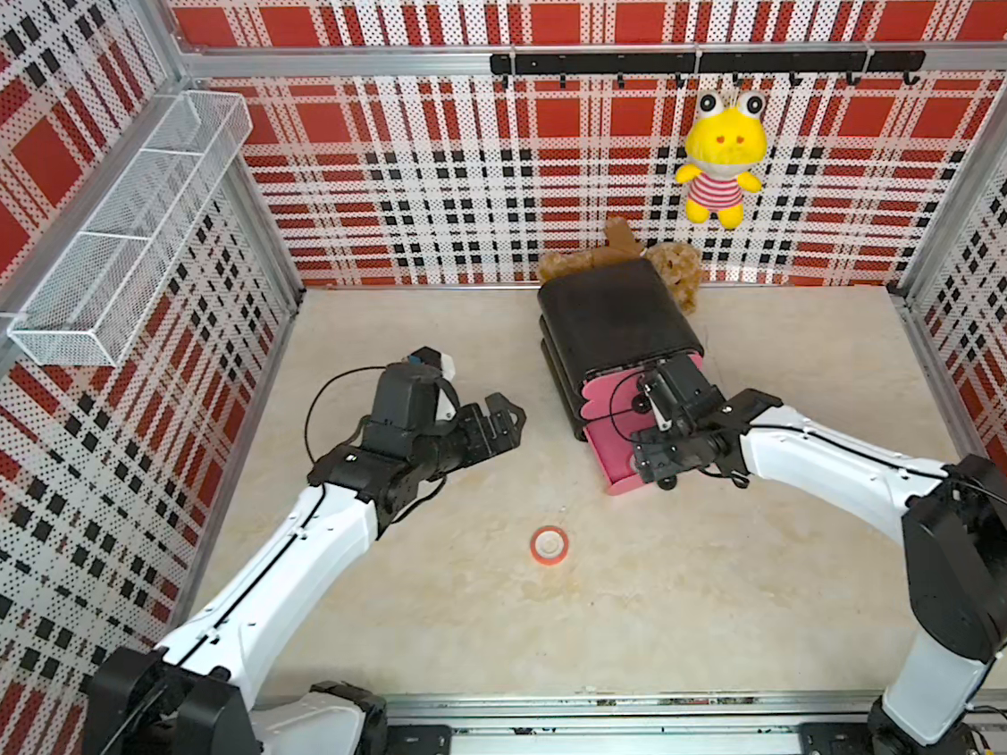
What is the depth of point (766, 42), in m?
0.921
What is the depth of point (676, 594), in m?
0.880
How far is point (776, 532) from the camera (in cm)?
93.8
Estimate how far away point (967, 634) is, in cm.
47.9
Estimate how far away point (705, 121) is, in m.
0.934
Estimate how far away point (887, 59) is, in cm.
90.3
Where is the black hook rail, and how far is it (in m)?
(851, 62), 0.908 m
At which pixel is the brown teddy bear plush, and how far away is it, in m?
(679, 265), 1.154 m
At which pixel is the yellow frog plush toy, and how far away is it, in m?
(725, 140), 0.935 m
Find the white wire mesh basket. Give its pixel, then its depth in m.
(88, 311), 0.697 m
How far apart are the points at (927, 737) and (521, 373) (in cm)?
73.6
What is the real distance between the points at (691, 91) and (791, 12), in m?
0.168
